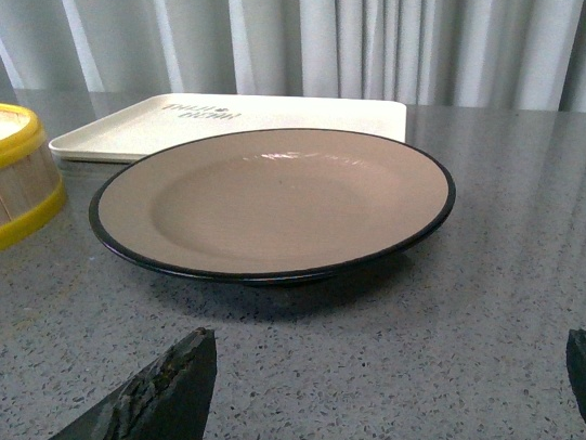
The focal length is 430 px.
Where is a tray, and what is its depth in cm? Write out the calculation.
Position in the image: (159, 123)
Endpoints: (64, 134), (405, 107)
Apparent span = √((405 − 64)² + (134 − 107)²) = 342 px
Real span ≈ 43.9 cm
Distance = focal length × real span ÷ apparent span = 430 × 43.9 ÷ 342 = 55.2 cm
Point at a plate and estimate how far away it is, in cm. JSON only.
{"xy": [271, 206], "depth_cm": 31.2}
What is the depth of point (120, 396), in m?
0.07
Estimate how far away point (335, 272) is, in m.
0.20
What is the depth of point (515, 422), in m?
0.18
